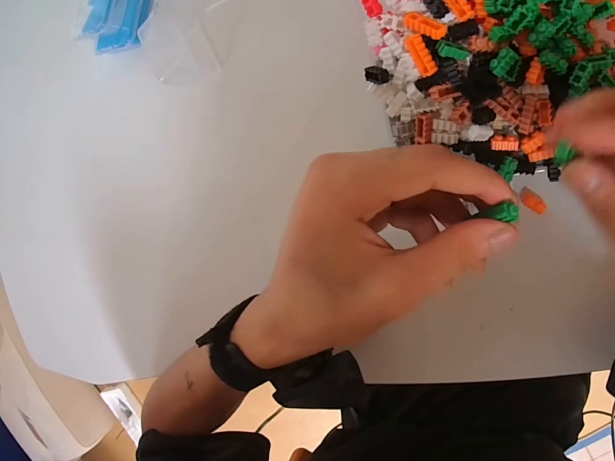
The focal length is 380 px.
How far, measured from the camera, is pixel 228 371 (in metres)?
0.198

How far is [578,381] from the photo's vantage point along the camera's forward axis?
11.90 inches

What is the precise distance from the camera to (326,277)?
14.5 centimetres

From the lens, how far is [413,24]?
0.154m

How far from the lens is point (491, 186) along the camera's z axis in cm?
13.5

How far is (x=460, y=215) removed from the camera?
164 mm

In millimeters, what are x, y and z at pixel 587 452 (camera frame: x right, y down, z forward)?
(918, 786, 855)

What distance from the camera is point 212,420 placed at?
0.887ft

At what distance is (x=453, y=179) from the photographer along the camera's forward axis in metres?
0.134

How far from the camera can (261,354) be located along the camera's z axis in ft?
0.595

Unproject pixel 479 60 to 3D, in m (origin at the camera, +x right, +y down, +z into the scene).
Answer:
(0.076, -0.084, 0.152)
